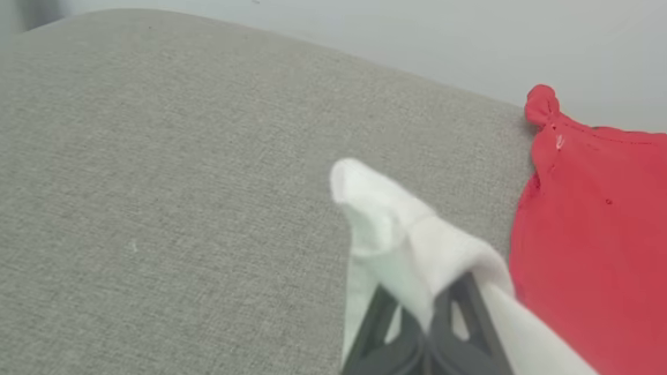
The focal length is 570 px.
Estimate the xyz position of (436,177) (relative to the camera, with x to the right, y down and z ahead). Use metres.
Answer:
(0.057, -0.006, 0.311)

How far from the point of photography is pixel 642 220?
29.7cm

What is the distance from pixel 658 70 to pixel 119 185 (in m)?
0.508

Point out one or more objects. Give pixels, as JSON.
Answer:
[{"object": "white sleeve", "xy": [407, 233]}]

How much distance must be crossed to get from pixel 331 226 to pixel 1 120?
18.4 centimetres

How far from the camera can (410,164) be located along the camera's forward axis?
1.045 ft

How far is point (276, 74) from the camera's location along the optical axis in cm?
40.2

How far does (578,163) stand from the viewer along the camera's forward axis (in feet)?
1.136

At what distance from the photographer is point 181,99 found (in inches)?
14.03

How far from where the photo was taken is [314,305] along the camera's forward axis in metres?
0.233

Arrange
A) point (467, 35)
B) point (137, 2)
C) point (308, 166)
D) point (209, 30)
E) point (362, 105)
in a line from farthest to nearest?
point (137, 2), point (467, 35), point (209, 30), point (362, 105), point (308, 166)

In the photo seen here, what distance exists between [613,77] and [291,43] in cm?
33.4

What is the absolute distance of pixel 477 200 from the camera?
11.69 inches

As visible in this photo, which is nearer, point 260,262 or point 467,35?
point 260,262

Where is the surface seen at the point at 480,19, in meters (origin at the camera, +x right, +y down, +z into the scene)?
(0.153, -0.178, 0.587)

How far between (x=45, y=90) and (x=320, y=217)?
18.5cm

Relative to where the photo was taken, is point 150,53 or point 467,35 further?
point 467,35

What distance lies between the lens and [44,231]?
259 mm
